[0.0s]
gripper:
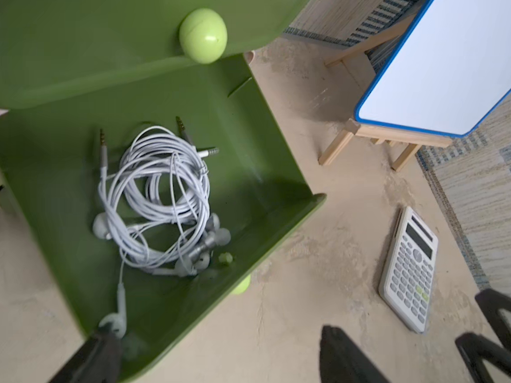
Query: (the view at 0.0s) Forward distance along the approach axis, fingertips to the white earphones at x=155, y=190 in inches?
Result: 5.0 inches.
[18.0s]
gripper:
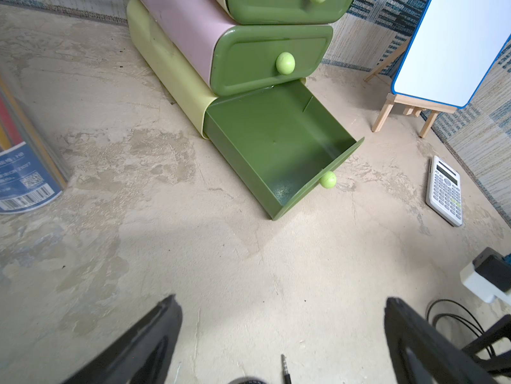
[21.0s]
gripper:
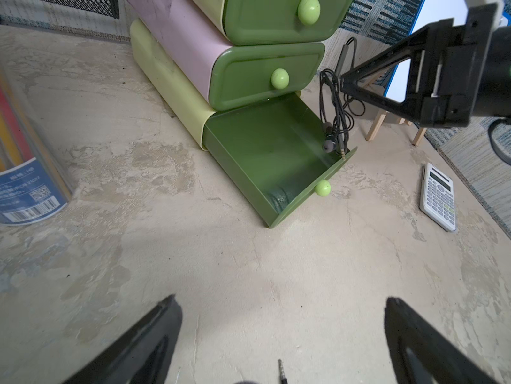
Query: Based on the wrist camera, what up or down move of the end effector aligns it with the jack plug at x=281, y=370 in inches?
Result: 6.1 inches down.
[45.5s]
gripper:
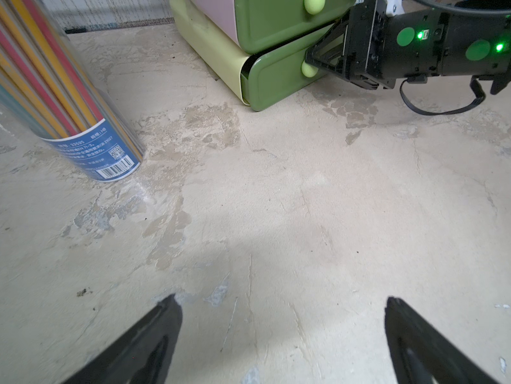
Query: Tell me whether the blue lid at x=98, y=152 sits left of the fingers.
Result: Yes.
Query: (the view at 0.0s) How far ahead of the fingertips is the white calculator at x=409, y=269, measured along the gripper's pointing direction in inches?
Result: 10.2 inches.
